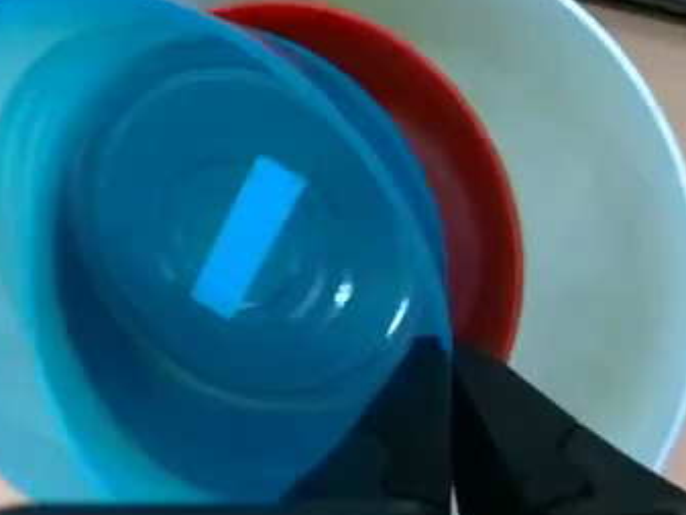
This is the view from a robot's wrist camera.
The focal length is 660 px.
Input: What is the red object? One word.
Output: Bowl
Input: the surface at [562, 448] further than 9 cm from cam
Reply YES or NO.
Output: NO
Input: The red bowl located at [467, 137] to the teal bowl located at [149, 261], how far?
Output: 7.7 cm
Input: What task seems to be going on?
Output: The gripper seems to be stacking or unstacking bowls.
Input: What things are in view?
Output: Translucent blue bowls, a red bowl, a large whitish bowl and part of a black gripper are in view.
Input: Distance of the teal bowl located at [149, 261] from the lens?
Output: 15.5 cm
